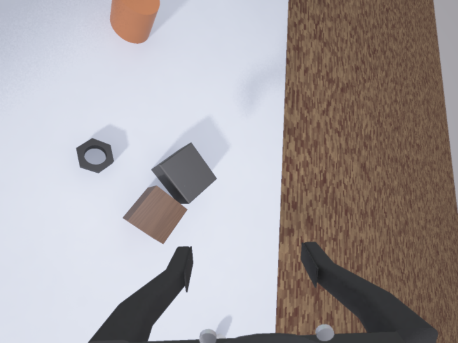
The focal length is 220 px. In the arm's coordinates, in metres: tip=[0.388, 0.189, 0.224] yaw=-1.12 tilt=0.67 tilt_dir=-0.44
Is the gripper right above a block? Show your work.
Block: pixel (184, 174)
Where the gripper would land, going straight down: (174, 229)
Error right in the picture ≈ -0.002 m
Error up in the picture ≈ 0.054 m
Picture right, in the arm's axes = (cos(yaw), sin(yaw)) = (cos(-1.12), sin(-1.12)) = (0.436, -0.900)
Picture up, in the arm's axes = (-sin(yaw), cos(yaw)) = (0.900, 0.436)
Move = error right × picture right + error up × picture up = -0.002 × (0.436, -0.900) + 0.054 × (0.900, 0.436) = (0.048, 0.025) m
Target = tip + move = (0.388, 0.189) + (0.048, 0.025) = (0.436, 0.214) m
Distance to move = √(0.048² + 0.025²) = 0.054 m
Lined up (within 0.02 m)? 0.054 ≥ 0.02, so no
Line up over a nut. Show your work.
Nut: pixel (95, 145)
Where the gripper would land, going straight down: (174, 229)
Error right in the picture ≈ -0.075 m
Error up in the picture ≈ 0.080 m
Picture right, in the arm's axes = (cos(yaw), sin(yaw)) = (cos(-1.12), sin(-1.12)) = (0.436, -0.900)
Picture up, in the arm's axes = (-sin(yaw), cos(yaw)) = (0.900, 0.436)
Move = error right × picture right + error up × picture up = -0.075 × (0.436, -0.900) + 0.080 × (0.900, 0.436) = (0.039, 0.102) m
Target = tip + move = (0.388, 0.189) + (0.039, 0.102) = (0.427, 0.291) m
Distance to move = √(0.039² + 0.102²) = 0.109 m
Lined up before moving (within 0.02 m)? 0.109 ≥ 0.02, so no
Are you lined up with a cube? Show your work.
Cube: pixel (156, 213)
Where the gripper would land, going straight down: (174, 229)
Error right in the picture ≈ -0.028 m
Error up in the picture ≈ 0.019 m
Picture right, in the arm's axes = (cos(yaw), sin(yaw)) = (cos(-1.12), sin(-1.12)) = (0.436, -0.900)
Picture up, in the arm's axes = (-sin(yaw), cos(yaw)) = (0.900, 0.436)
Move = error right × picture right + error up × picture up = -0.028 × (0.436, -0.900) + 0.019 × (0.900, 0.436) = (0.005, 0.033) m
Target = tip + move = (0.388, 0.189) + (0.005, 0.033) = (0.393, 0.222) m
Distance to move = √(0.005² + 0.033²) = 0.033 m
Lined up (within 0.02 m)? 0.033 ≥ 0.02, so no
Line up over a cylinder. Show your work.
Cylinder: pixel (133, 18)
Where the gripper would land, going straight down: (174, 229)
Error right in the picture ≈ -0.049 m
Error up in the picture ≈ 0.195 m
Picture right, in the arm's axes = (cos(yaw), sin(yaw)) = (cos(-1.12), sin(-1.12)) = (0.436, -0.900)
Picture up, in the arm's axes = (-sin(yaw), cos(yaw)) = (0.900, 0.436)
Move = error right × picture right + error up × picture up = -0.049 × (0.436, -0.900) + 0.195 × (0.900, 0.436) = (0.154, 0.129) m
Target = tip + move = (0.388, 0.189) + (0.154, 0.129) = (0.542, 0.318) m
Distance to move = √(0.154² + 0.129²) = 0.201 m
Lined up before moving (within 0.02 m)? 0.201 ≥ 0.02, so no
